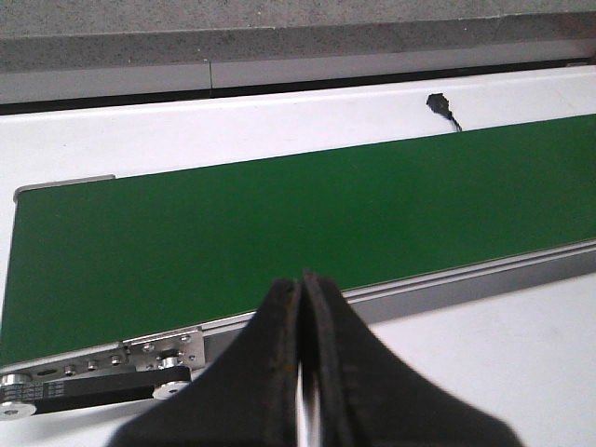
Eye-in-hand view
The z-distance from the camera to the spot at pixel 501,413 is 14.3 inches.
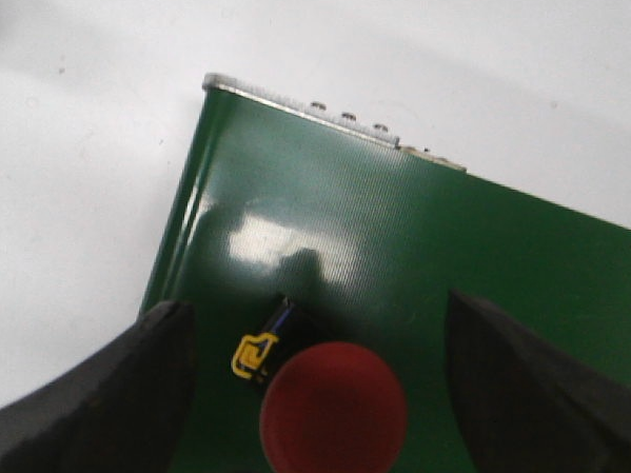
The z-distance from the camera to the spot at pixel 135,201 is 10.1 inches.
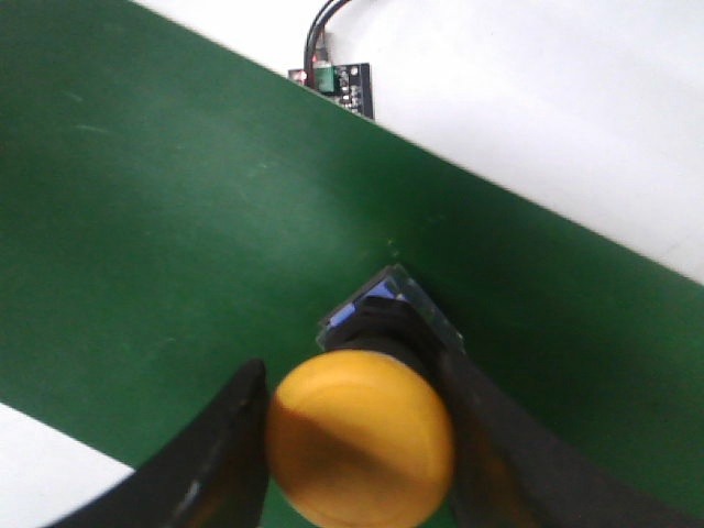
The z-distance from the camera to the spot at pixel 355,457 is 3.6 inches.
